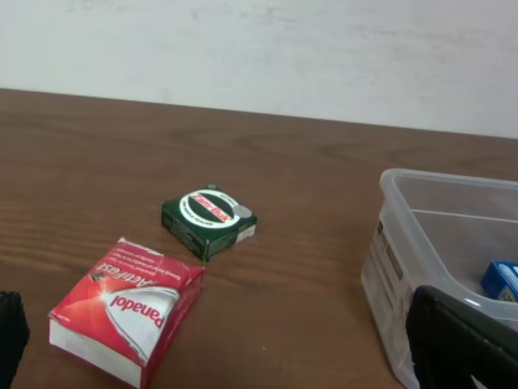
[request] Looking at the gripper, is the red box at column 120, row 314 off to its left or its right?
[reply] Should be left.
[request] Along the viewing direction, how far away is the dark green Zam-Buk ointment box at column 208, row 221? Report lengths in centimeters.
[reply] Roughly 34.7 centimetres.
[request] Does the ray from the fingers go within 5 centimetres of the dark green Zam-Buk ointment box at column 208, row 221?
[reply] No.
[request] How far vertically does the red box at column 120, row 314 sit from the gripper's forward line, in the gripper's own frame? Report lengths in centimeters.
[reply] That's 11.8 centimetres down, gripper frame.
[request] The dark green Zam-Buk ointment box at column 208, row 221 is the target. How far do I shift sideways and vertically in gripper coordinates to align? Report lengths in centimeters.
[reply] Shift 0.1 centimetres right and 12.2 centimetres down.
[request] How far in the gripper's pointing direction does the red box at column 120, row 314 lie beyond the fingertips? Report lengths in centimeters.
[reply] About 11.1 centimetres along the axis.
